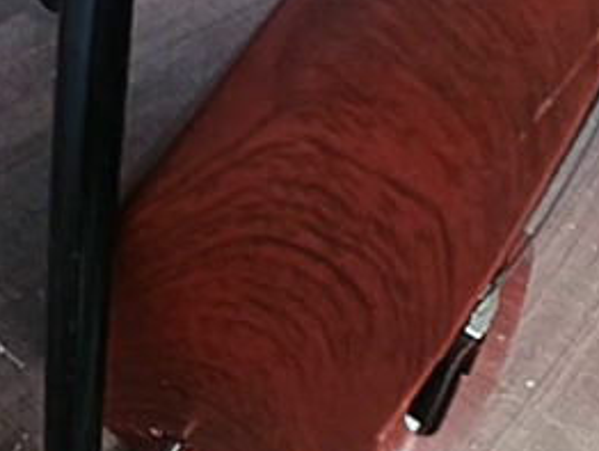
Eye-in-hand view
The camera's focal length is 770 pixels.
* **the surface at (572, 381) depth estimate (cm):** 26.2
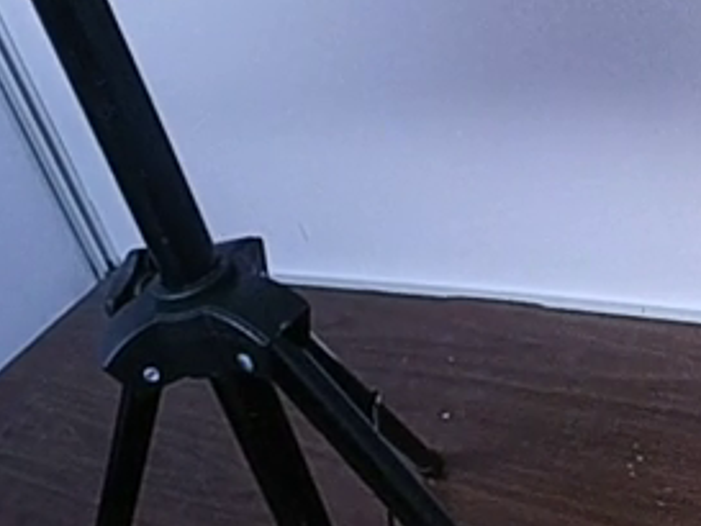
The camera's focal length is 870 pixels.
* **the surface at (414, 124) depth estimate (cm):** 69.1
